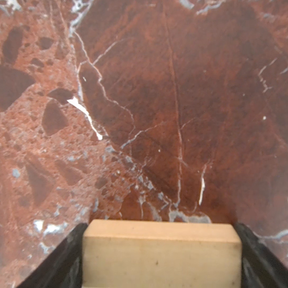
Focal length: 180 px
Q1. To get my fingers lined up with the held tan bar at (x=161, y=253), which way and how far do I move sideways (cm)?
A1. 0.2 cm right

